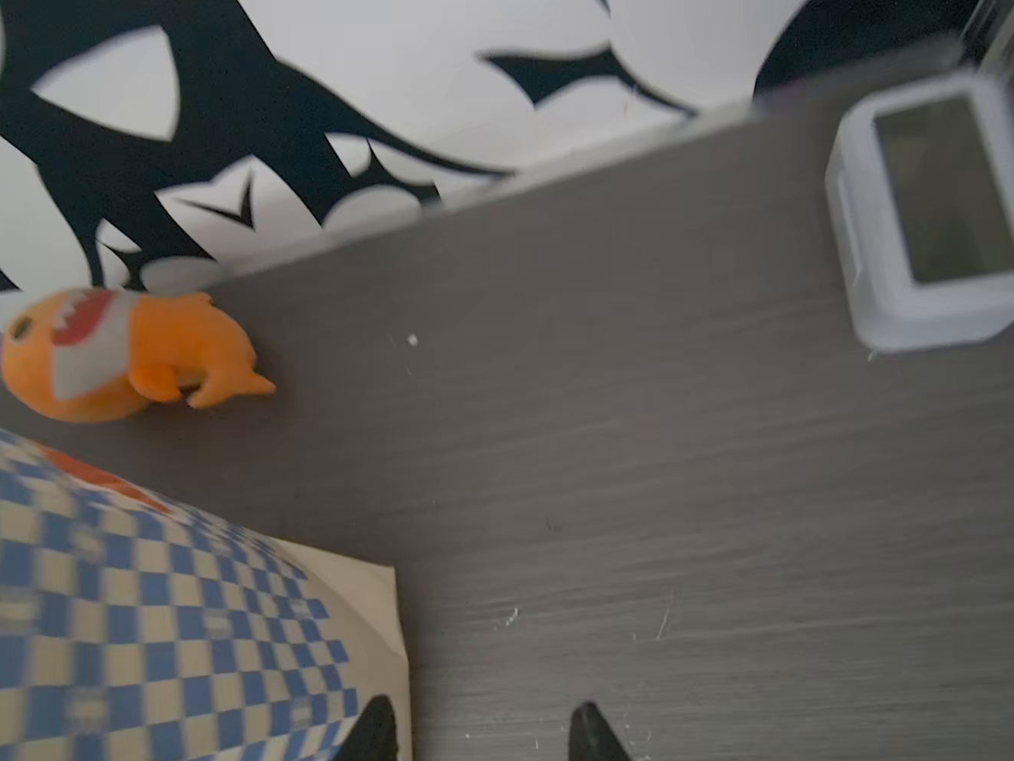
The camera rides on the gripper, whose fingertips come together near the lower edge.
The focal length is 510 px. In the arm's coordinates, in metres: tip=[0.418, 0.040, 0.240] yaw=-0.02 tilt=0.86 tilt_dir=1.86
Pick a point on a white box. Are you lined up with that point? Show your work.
White box: at (936, 220)
Going straight down, the gripper lands at: (618, 661)
Error right in the image ~ 0.186 m
Error up in the image ~ 0.211 m
Image right, in the arm's axes = (cos(yaw), sin(yaw)) = (cos(-0.02), sin(-0.02)) = (1.000, -0.020)
Image up, in the arm's axes = (-sin(yaw), cos(yaw)) = (0.020, 1.000)
Move = error right * image right + error up * image up = 0.186 * (1.000, -0.020) + 0.211 * (0.020, 1.000) = (0.190, 0.207) m
Target = tip + move = (0.418, 0.040) + (0.190, 0.207) = (0.608, 0.247) m
Distance to move = sqrt(0.190**2 + 0.207**2) = 0.281 m
Lined up (within 0.02 m)? 0.281 >= 0.02, so no
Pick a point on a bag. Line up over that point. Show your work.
Bag: at (100, 607)
Going straight down, the gripper lands at: (618, 661)
Error right in the image ~ -0.119 m
Error up in the image ~ 0.020 m
Image right, in the arm's axes = (cos(yaw), sin(yaw)) = (cos(-0.02), sin(-0.02)) = (1.000, -0.020)
Image up, in the arm's axes = (-sin(yaw), cos(yaw)) = (0.020, 1.000)
Move = error right * image right + error up * image up = -0.119 * (1.000, -0.020) + 0.020 * (0.020, 1.000) = (-0.119, 0.022) m
Target = tip + move = (0.418, 0.040) + (-0.119, 0.022) = (0.299, 0.062) m
Distance to move = sqrt((-0.119)**2 + 0.022**2) = 0.121 m
Lined up before the move (within 0.02 m)? 0.121 >= 0.02, so no
